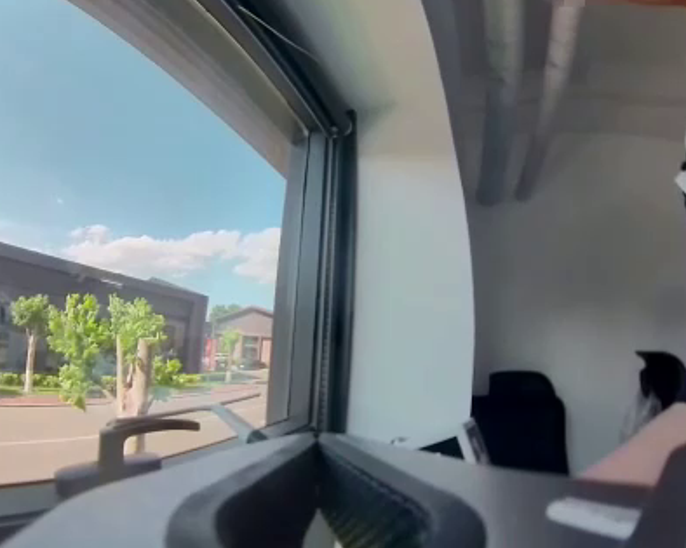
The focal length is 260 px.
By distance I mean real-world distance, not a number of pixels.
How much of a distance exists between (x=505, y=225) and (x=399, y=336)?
4.085ft

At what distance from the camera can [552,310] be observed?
3.912 feet

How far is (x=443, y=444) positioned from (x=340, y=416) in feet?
1.231

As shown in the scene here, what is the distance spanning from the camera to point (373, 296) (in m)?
0.572

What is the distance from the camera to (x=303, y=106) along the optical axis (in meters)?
0.576

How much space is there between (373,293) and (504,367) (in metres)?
1.064

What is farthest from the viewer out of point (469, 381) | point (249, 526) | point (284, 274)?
point (284, 274)

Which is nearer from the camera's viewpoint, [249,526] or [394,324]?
[249,526]

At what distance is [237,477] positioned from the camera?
0.195 ft

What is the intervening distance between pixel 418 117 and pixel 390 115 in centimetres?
8.1

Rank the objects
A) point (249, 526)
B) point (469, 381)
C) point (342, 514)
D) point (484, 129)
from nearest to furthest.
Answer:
1. point (249, 526)
2. point (342, 514)
3. point (469, 381)
4. point (484, 129)

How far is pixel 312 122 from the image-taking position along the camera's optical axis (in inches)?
25.09

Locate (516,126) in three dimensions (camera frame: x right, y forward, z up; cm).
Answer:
(70.7, 93.9, 60.9)

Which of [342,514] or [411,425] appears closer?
[342,514]

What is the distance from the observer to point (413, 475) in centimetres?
6.4

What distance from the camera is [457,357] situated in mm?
471

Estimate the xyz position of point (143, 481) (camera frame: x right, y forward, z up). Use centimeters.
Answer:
(-5.7, 4.9, -5.9)

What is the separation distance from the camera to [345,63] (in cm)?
58.1

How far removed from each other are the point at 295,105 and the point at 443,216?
1.429ft

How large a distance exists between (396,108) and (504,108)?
20.47 inches

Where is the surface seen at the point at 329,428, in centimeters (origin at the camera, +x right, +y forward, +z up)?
(-2.0, 47.5, -31.0)

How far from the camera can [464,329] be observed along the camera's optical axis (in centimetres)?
48.2
